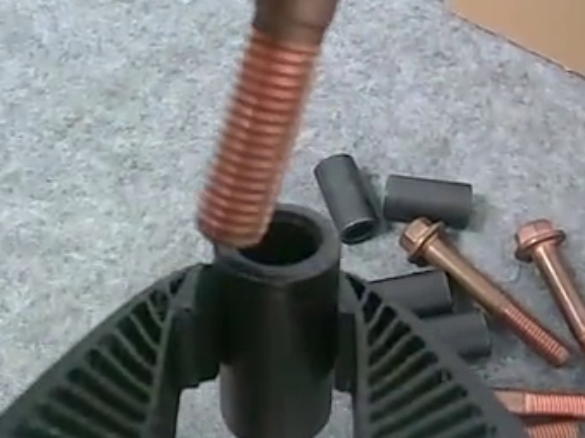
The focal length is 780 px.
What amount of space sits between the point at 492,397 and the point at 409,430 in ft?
0.039

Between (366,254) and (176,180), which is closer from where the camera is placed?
(366,254)

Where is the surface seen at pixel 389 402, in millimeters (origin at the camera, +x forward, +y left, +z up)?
(101, -12, -23)

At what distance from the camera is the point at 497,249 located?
0.310 metres

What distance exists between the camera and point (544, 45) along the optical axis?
13.56 inches

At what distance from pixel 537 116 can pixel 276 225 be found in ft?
0.782

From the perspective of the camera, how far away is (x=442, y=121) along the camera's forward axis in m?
0.342

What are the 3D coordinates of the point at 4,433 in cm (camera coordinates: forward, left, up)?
(9.2, 3.3, -2.4)

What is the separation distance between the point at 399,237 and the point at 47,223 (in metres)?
0.152

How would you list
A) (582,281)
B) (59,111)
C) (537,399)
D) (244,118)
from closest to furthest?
(244,118), (537,399), (582,281), (59,111)

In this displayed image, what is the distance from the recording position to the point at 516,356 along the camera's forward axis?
11.42 inches

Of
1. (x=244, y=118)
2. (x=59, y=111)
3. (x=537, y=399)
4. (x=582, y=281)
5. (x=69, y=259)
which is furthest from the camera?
(x=59, y=111)

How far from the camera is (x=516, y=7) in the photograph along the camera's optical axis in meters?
0.338

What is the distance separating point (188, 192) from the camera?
34.0cm

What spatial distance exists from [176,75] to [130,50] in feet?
0.100

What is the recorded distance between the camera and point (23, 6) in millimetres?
407

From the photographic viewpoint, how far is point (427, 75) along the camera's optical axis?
35.5cm

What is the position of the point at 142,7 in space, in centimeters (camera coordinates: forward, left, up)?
(39.6, 7.7, 10.9)

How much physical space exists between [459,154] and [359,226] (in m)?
0.059

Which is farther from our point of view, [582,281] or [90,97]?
[90,97]

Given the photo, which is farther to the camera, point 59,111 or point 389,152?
point 59,111

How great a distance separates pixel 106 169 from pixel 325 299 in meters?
0.248

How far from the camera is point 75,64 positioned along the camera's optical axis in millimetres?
383
